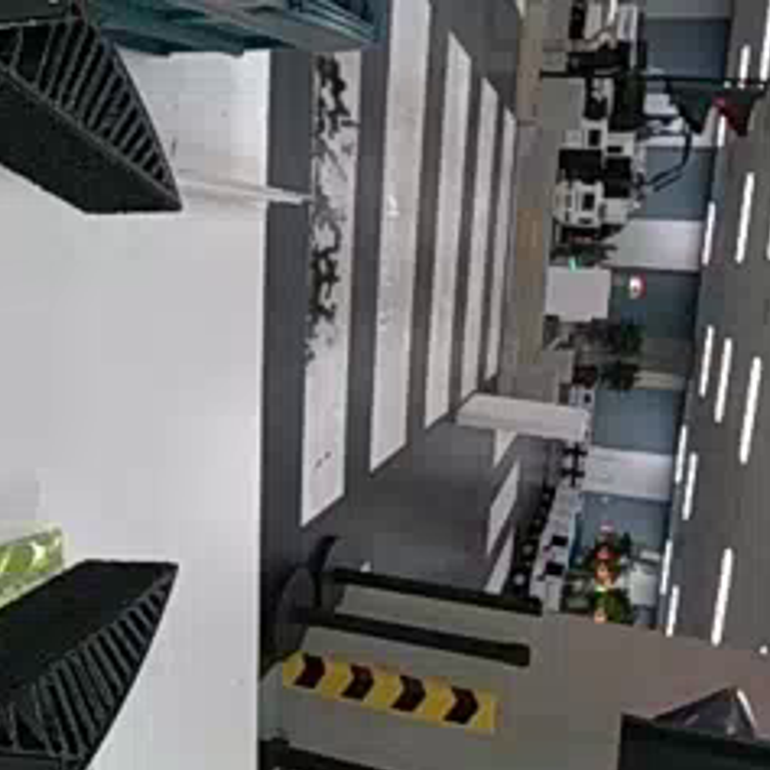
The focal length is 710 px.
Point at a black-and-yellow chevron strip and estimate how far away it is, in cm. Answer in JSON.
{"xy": [423, 700], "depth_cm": 242.0}
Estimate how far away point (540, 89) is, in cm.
619.5
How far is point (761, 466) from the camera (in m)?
7.282
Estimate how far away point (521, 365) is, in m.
7.423
